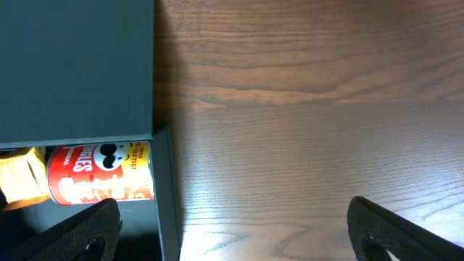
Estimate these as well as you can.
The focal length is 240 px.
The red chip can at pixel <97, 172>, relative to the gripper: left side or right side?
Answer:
Left.
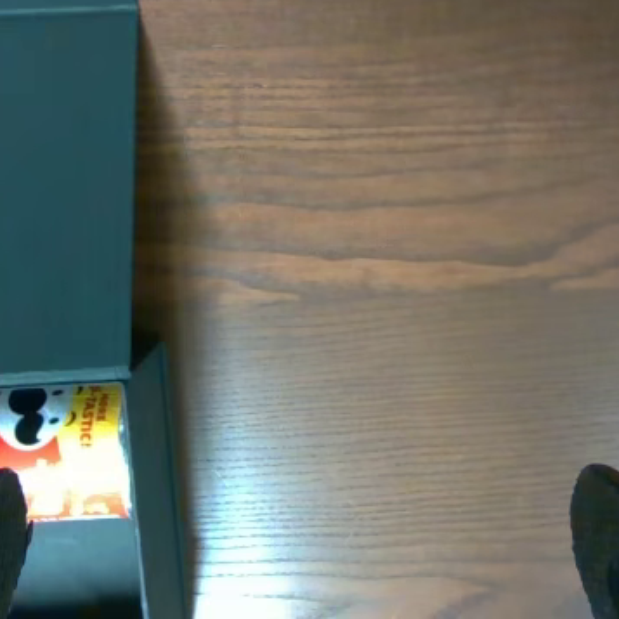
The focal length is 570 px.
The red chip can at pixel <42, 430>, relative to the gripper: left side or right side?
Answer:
Left.
